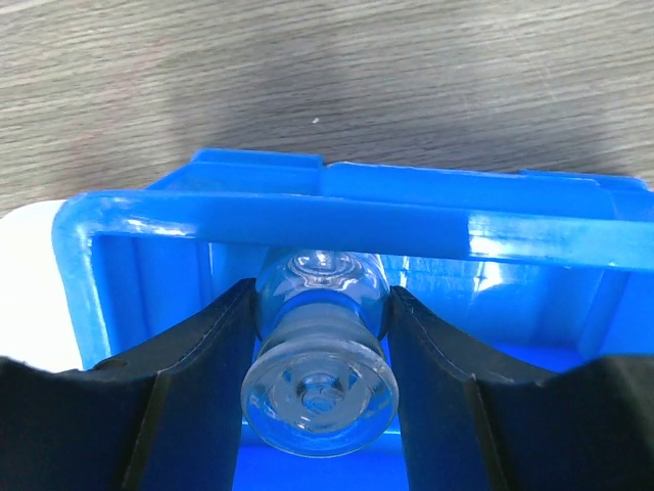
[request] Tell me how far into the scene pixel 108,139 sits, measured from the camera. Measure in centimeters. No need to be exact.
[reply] The estimated depth of pixel 108,139 from the camera is 17 cm.
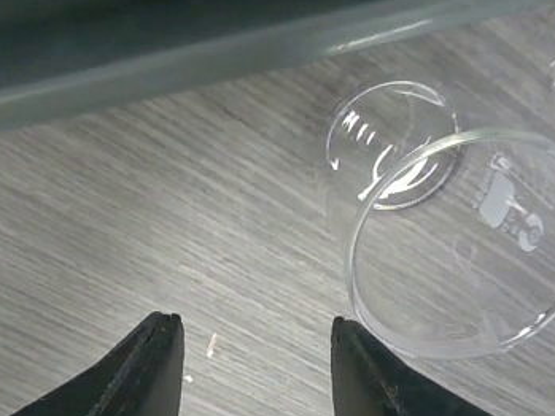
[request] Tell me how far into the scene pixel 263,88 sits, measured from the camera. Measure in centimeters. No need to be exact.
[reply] The estimated depth of pixel 263,88 from the camera is 19 cm.
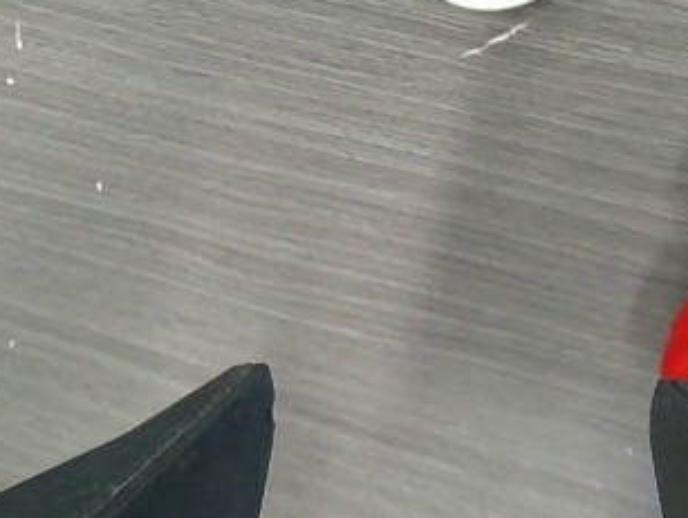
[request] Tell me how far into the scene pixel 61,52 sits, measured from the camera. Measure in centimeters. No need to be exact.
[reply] The estimated depth of pixel 61,52 from the camera is 35 cm.
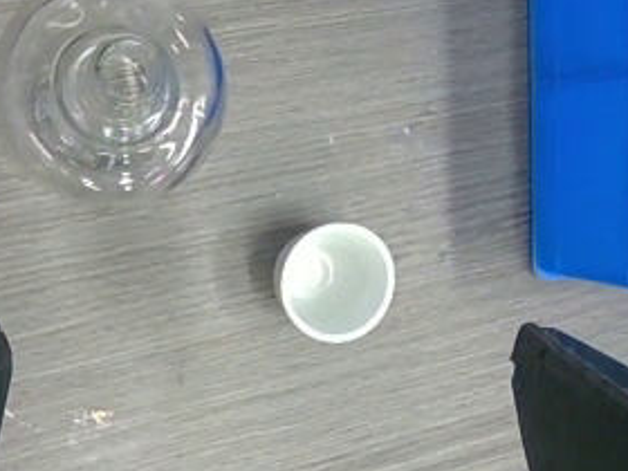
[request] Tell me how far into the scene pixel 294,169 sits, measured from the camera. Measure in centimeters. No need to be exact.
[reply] The estimated depth of pixel 294,169 from the camera is 36 cm.
